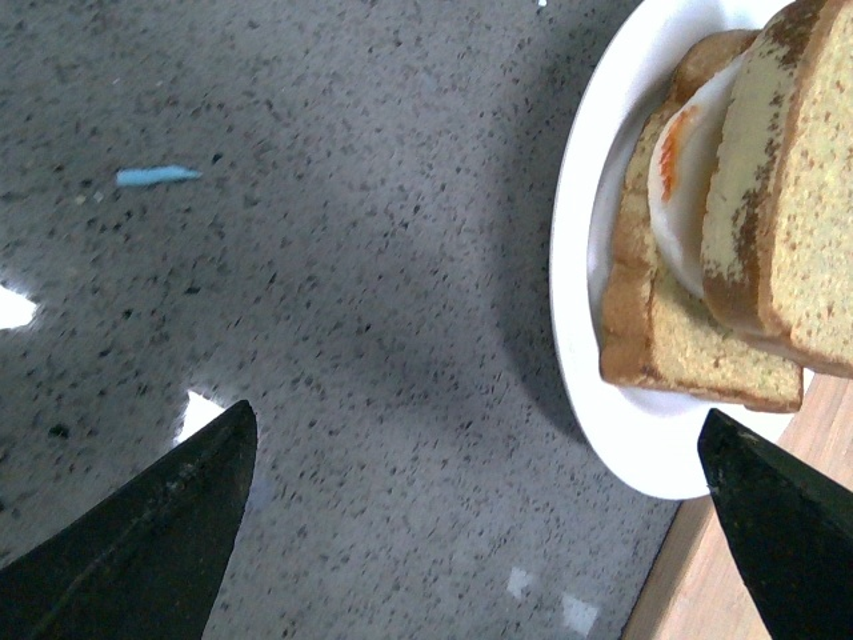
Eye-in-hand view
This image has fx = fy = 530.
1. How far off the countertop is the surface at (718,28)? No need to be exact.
It's 30 millimeters up.
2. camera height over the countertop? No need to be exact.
The camera is at 137 millimeters.
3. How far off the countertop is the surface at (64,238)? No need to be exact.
It's 0 millimeters up.
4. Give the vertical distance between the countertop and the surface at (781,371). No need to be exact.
Its height is 39 millimeters.
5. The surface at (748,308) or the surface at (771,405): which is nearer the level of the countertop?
It's the surface at (771,405).
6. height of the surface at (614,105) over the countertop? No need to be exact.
Its height is 28 millimeters.
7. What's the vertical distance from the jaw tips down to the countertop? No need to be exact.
The drop is 61 millimeters.
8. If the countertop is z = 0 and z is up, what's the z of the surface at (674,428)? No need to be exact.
It's 19 millimeters up.
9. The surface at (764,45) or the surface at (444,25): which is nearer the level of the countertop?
It's the surface at (444,25).
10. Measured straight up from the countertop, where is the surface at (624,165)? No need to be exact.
Its height is 18 millimeters.
